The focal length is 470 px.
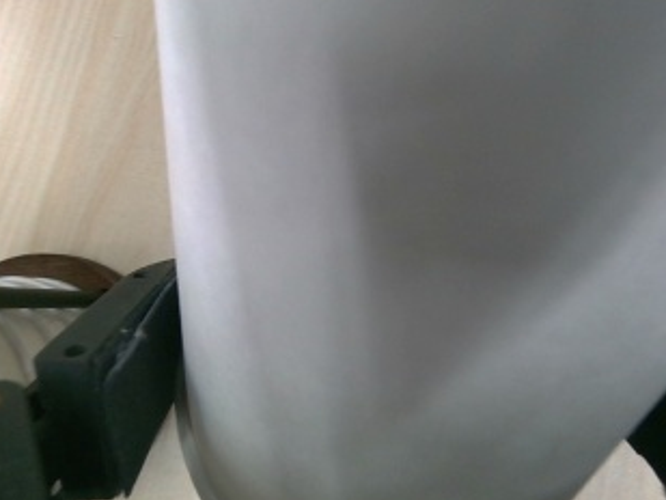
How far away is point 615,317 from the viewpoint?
52 millimetres

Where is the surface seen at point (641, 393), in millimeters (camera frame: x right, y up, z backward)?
(41, -19, -62)

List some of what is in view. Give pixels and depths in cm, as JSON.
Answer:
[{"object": "cup wall", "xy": [434, 229], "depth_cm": 4.7}]

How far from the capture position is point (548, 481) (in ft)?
0.225

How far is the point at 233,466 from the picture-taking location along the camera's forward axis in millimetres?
72

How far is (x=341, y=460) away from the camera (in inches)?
2.47

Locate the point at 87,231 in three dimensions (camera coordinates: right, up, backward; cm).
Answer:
(-11.0, 0.8, -20.7)

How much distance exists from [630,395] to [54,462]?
0.255ft

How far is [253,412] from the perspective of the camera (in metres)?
0.064

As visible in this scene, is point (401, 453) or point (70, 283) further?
point (70, 283)

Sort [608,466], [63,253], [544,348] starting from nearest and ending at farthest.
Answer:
[544,348]
[608,466]
[63,253]

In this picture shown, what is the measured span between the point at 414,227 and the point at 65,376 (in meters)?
0.047

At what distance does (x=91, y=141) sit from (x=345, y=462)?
0.664 ft

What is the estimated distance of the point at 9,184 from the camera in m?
0.211

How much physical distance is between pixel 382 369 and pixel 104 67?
0.219 meters

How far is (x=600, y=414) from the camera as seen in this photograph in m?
0.062

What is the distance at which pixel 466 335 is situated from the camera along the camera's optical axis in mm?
52

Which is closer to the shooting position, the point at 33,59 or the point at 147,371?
the point at 147,371
